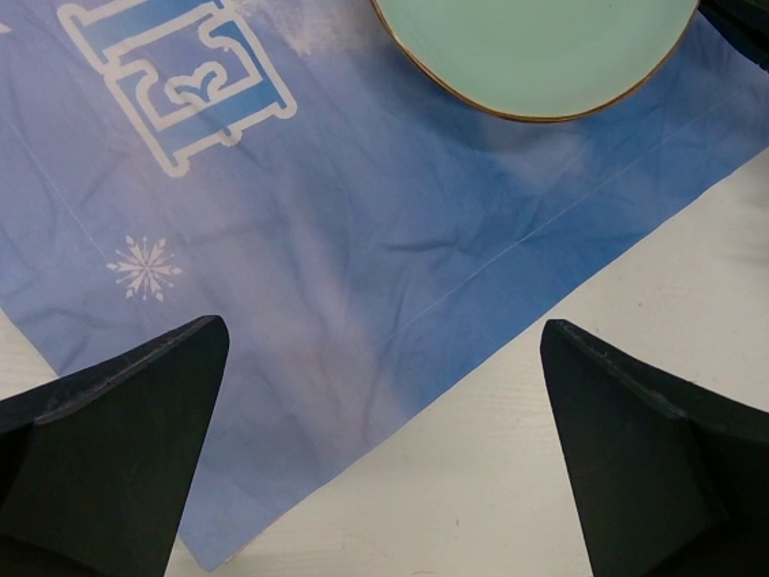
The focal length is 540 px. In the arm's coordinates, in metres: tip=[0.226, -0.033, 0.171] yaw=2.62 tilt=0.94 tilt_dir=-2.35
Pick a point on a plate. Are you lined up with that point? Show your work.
Plate: at (540, 26)
Spot straight below the gripper: (302, 300)
Error right in the picture ≈ 0.117 m
Error up in the picture ≈ 0.149 m
Picture right, in the arm's axes = (cos(yaw), sin(yaw)) = (cos(2.62), sin(2.62)) = (-0.867, 0.498)
Picture up, in the arm's axes = (-sin(yaw), cos(yaw)) = (-0.498, -0.867)
Move = error right × picture right + error up × picture up = 0.117 × (-0.867, 0.498) + 0.149 × (-0.498, -0.867) = (-0.176, -0.071) m
Target = tip + move = (0.226, -0.033) + (-0.176, -0.071) = (0.050, -0.104) m
Length of the move = √((-0.176)² + (-0.071)²) = 0.190 m
Lined up (within 0.02 m)? 0.190 ≥ 0.02, so no
